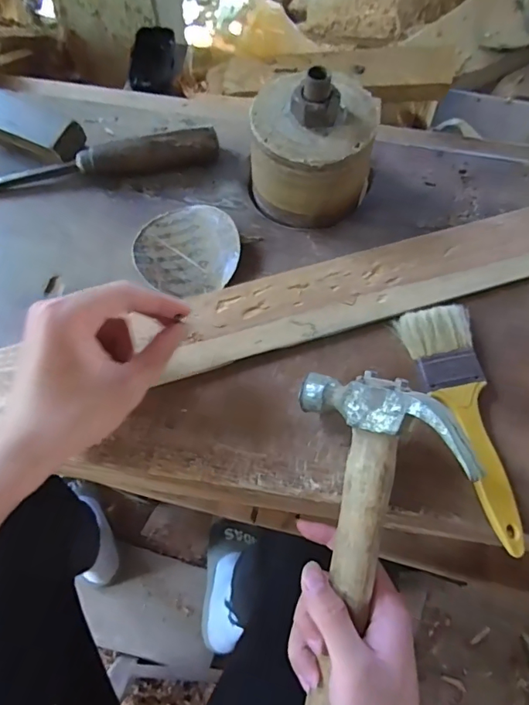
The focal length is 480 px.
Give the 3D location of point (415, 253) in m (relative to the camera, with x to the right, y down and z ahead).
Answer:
(0.126, -0.082, 0.401)

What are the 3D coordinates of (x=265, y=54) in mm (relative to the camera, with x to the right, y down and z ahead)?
(1, -373, 600)

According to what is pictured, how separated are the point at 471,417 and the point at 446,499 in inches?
2.35

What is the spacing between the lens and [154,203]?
43.8 centimetres

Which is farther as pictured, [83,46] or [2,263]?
[83,46]

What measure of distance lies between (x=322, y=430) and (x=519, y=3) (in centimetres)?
153.0

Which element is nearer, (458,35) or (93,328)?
(93,328)

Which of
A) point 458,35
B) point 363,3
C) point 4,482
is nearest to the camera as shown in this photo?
point 4,482

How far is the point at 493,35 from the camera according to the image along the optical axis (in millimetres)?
1294

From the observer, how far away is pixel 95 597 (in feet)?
3.075

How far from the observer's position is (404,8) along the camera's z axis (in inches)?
67.35

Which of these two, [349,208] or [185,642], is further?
[185,642]

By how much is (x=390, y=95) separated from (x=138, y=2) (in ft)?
1.198

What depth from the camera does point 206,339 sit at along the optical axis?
0.371m

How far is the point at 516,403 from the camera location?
355mm

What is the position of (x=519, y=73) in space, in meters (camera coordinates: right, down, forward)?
(0.706, -0.774, 1.330)

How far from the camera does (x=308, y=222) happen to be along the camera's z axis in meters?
0.422

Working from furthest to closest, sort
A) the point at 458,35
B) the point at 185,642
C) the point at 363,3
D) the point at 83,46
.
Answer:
the point at 363,3 > the point at 458,35 > the point at 185,642 > the point at 83,46

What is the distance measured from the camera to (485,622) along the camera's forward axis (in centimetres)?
94.6

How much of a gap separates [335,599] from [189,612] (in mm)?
731

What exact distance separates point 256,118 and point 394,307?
18.5 centimetres

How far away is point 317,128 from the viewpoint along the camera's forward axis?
371mm
